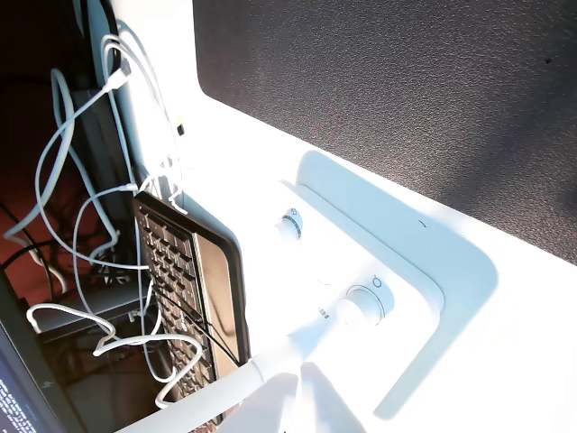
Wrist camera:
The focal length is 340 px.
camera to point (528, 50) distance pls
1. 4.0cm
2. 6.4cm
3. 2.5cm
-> 2
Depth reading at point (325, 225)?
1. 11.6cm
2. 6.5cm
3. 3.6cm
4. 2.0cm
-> 1
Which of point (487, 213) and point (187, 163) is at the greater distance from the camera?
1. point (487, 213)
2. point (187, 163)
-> 2
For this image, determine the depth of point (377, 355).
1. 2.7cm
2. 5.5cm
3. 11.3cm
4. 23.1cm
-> 3
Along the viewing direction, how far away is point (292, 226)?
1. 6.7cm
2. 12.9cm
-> 2
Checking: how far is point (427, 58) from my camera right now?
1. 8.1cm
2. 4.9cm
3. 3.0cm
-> 1
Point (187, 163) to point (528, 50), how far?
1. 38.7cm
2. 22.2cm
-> 2
